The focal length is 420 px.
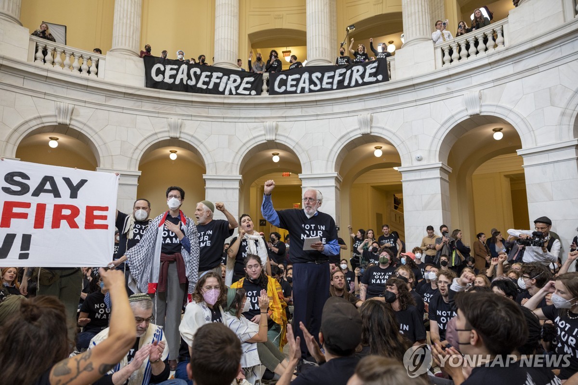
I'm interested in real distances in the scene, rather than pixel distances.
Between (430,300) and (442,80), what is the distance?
866 centimetres

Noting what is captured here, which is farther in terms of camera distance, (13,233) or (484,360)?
(13,233)

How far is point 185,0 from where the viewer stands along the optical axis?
18391mm

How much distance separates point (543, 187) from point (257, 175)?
1073 centimetres

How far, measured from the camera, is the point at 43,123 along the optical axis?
12.1 m

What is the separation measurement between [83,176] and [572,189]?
10.2 meters

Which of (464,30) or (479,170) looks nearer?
(464,30)

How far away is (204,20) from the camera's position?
1862 centimetres

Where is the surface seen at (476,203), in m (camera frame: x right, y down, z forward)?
(8.99, 0.52, 20.14)

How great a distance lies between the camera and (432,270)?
22.6 ft

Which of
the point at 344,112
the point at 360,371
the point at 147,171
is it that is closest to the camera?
the point at 360,371

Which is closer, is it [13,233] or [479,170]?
[13,233]

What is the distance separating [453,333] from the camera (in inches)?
103

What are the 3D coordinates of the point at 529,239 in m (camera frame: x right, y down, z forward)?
(4.21, 0.83, 7.36)

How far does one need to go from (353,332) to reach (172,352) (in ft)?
10.1

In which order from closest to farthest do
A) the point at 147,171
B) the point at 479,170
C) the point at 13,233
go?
the point at 13,233, the point at 147,171, the point at 479,170

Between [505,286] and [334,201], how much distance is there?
8.75 m

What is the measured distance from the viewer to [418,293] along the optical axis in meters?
7.05

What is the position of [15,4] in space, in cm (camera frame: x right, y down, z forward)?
(-795, -548, 1222)

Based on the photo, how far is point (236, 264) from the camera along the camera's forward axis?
6.61 m

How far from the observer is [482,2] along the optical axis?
17.7 meters

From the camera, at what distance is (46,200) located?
4266 millimetres

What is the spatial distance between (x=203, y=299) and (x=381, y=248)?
7.46 m
